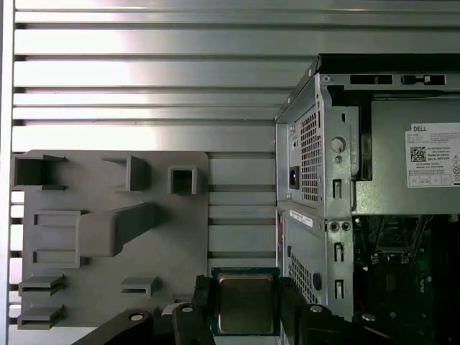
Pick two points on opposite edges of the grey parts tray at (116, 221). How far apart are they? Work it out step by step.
Real span ≈ 21.6 cm
Opposite edges: (24, 240), (207, 240)
Span in the image = 207 − 24 = 183 px
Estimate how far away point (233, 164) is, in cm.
34.3
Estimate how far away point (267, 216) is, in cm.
34.3
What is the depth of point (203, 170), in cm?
33.8
